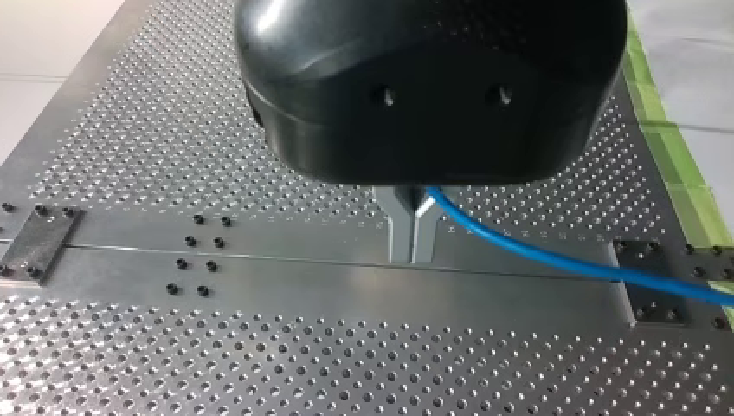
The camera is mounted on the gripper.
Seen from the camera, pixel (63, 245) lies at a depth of 55 cm.
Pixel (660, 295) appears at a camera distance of 52 cm.
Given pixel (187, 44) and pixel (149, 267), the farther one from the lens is pixel (187, 44).
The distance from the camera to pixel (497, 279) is 53 cm.
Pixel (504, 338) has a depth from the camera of 49 cm.
